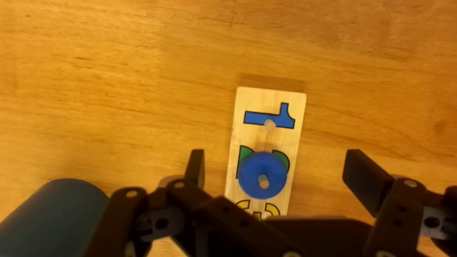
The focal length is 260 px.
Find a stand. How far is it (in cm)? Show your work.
Location: (250, 137)
Edges: (229, 149), (296, 157)
Apparent size = sqrt((296 - 229)**2 + (157 - 149)**2) = 67 px
Physical size ~ 5.5 cm
Distance from the camera = focal length * physical size / apparent size = 260 * 5.5 / 67 = 21.3 cm
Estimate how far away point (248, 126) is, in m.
0.210
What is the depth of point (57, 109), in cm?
21.3
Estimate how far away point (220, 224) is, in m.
0.083
